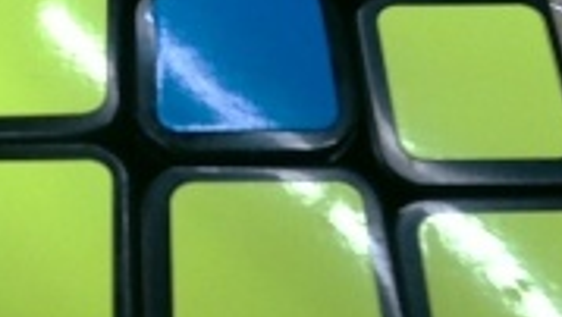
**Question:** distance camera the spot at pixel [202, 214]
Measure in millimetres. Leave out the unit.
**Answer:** 67

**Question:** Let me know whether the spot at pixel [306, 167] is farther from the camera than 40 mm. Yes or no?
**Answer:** yes

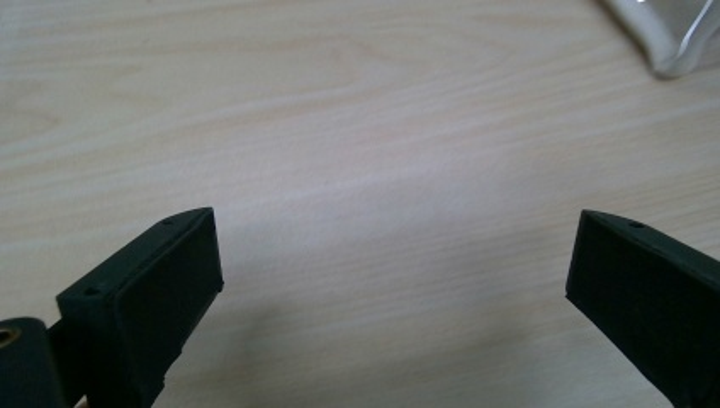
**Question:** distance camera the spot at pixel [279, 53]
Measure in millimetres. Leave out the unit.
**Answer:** 159

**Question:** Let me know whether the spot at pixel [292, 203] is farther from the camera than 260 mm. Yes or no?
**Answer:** no

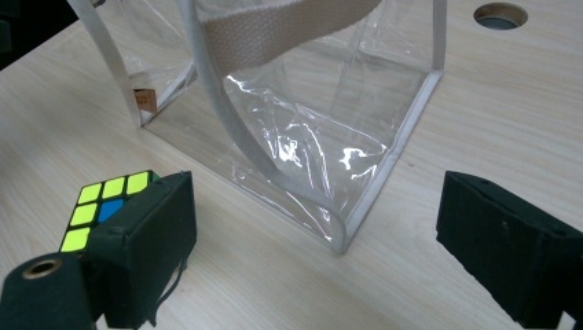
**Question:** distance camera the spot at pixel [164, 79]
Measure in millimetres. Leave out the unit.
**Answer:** 354

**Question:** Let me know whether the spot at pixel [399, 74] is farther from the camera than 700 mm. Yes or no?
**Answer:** no

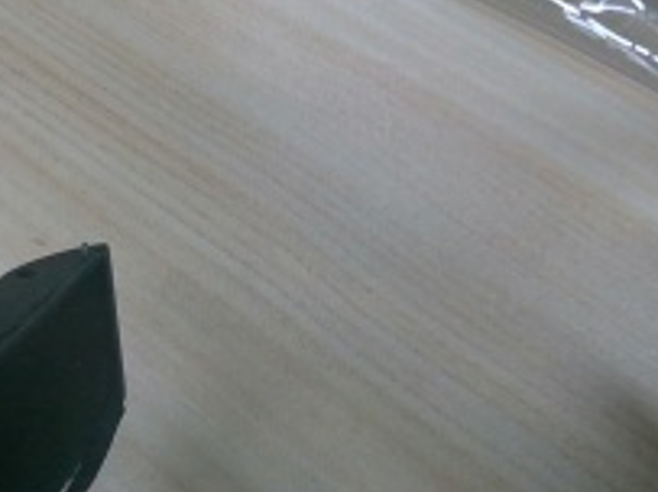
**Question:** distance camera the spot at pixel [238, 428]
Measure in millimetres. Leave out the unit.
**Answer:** 113

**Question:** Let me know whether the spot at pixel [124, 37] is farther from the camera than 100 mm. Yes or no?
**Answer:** yes

